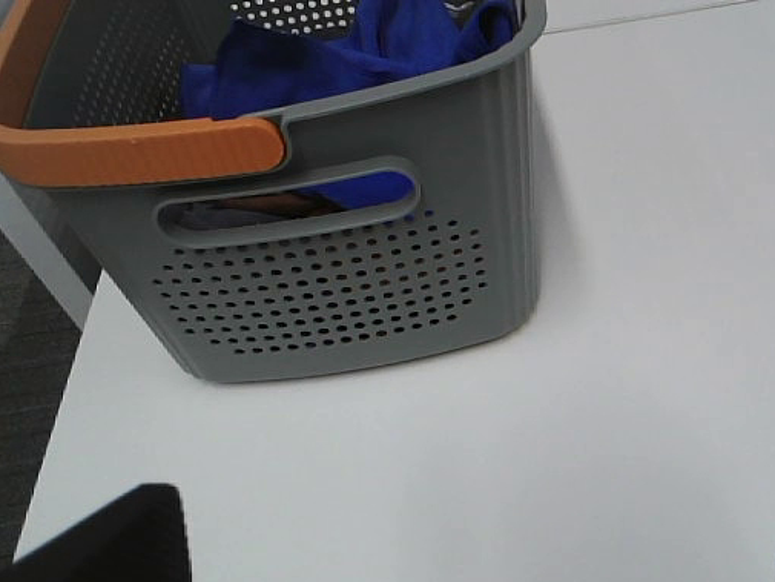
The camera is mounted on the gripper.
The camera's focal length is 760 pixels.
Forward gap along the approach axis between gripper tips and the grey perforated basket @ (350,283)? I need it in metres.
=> Close to 0.280m.
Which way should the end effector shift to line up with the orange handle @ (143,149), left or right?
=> That's left.
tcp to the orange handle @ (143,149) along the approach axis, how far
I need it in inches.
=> Roughly 8.6in.
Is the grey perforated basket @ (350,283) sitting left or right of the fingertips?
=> Looks like left.
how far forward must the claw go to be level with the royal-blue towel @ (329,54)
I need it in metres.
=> Around 0.423m to go.
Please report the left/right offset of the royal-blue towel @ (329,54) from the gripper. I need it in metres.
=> It comes to 0.094m left.
